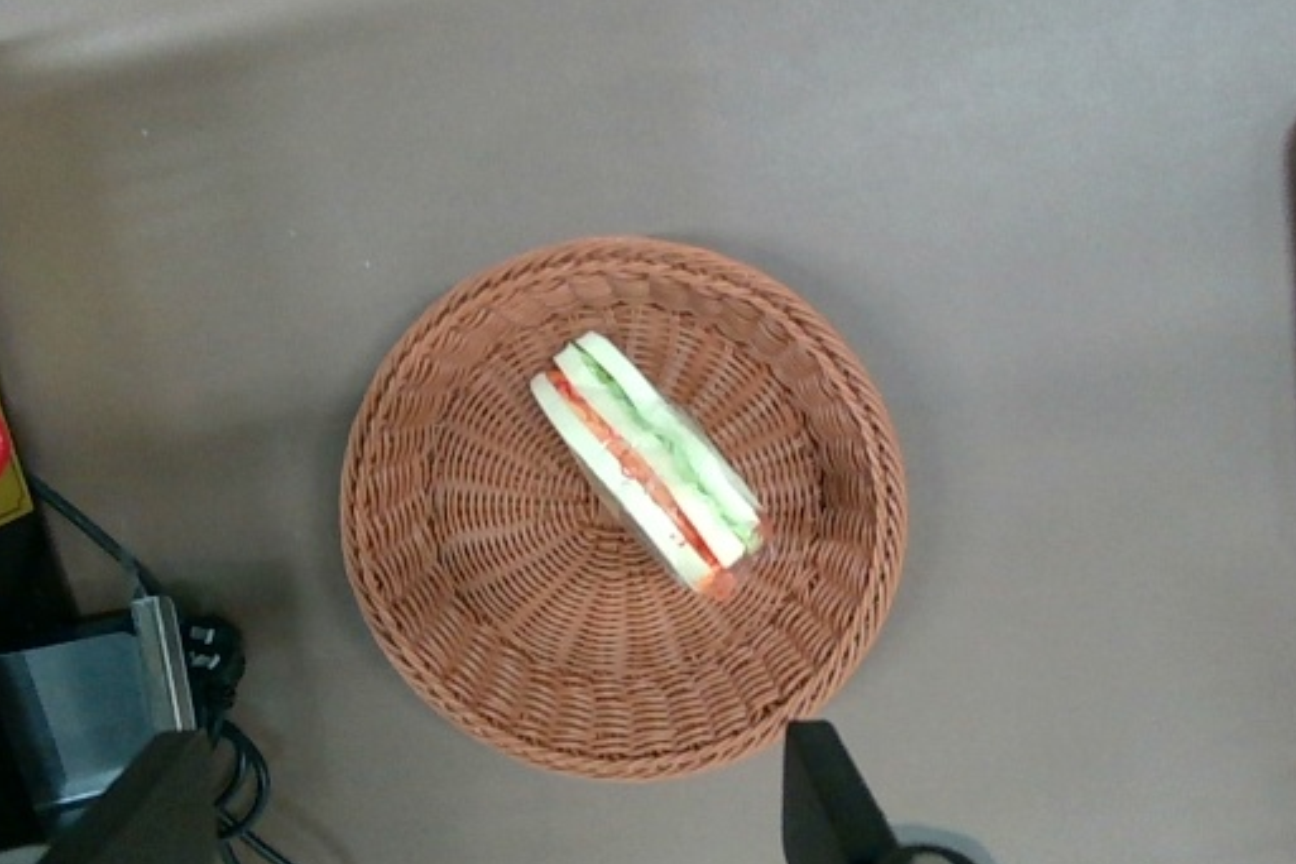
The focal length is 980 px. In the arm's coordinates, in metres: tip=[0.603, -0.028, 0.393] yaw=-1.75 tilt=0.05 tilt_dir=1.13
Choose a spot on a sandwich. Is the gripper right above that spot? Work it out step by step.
Sandwich: at (648, 463)
Going straight down, the gripper lands at: (634, 413)
Offset right in the picture ~ 0.007 m
Offset up in the picture ~ -0.020 m
Picture right, in the arm's axes = (cos(yaw), sin(yaw)) = (cos(-1.75), sin(-1.75)) = (-0.178, -0.984)
Picture up, in the arm's axes = (-sin(yaw), cos(yaw)) = (0.984, -0.178)
Move = offset right * picture right + offset up * picture up = 0.007 * (-0.178, -0.984) + (-0.020) * (0.984, -0.178) = (-0.021, -0.003) m
Goal = tip + move = (0.603, -0.028) + (-0.021, -0.003) = (0.582, -0.031) m
Distance to move = sqrt((-0.021)**2 + (-0.003)**2) = 0.021 m
Lined up (within 0.02 m)? 0.021 >= 0.02, so no
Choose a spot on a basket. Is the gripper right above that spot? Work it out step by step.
Basket: at (473, 549)
Going straight down, the gripper lands at: (634, 413)
Offset right in the picture ~ -0.095 m
Offset up in the picture ~ -0.087 m
Picture right, in the arm's axes = (cos(yaw), sin(yaw)) = (cos(-1.75), sin(-1.75)) = (-0.178, -0.984)
Picture up, in the arm's axes = (-sin(yaw), cos(yaw)) = (0.984, -0.178)
Move = offset right * picture right + offset up * picture up = -0.095 * (-0.178, -0.984) + (-0.087) * (0.984, -0.178) = (-0.069, 0.109) m
Goal = tip + move = (0.603, -0.028) + (-0.069, 0.109) = (0.534, 0.081) m
Distance to move = sqrt((-0.069)**2 + 0.109**2) = 0.129 m
Lined up (within 0.02 m)? 0.129 >= 0.02, so no
